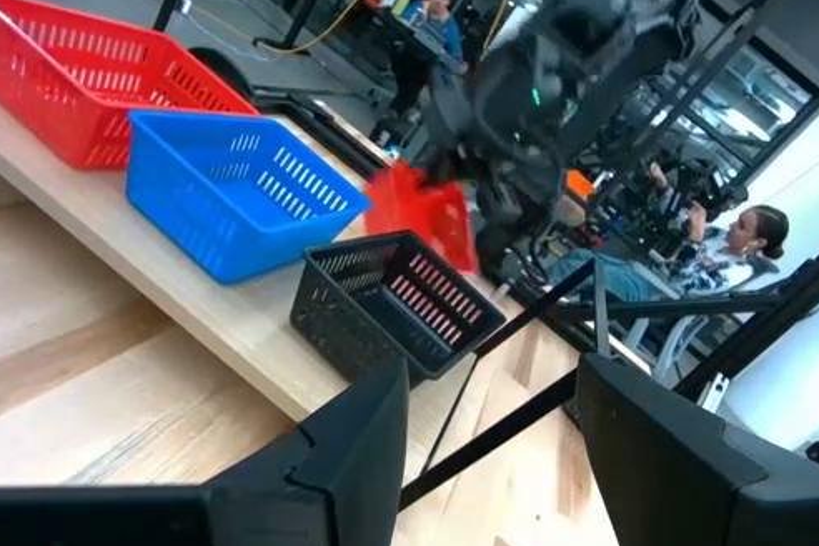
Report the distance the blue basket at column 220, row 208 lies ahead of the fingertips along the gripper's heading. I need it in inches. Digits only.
8.3
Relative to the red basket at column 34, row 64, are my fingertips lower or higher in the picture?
lower
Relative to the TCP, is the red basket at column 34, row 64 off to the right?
nope
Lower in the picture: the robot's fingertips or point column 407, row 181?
the robot's fingertips
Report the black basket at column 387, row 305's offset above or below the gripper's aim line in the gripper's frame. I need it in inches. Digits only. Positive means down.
+4.6
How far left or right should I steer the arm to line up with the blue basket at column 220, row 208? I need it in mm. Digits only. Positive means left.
+138
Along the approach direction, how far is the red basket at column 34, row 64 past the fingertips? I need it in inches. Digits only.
9.1
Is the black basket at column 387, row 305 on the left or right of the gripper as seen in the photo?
left
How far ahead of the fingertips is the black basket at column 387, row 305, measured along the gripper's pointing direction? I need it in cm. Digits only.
32.9
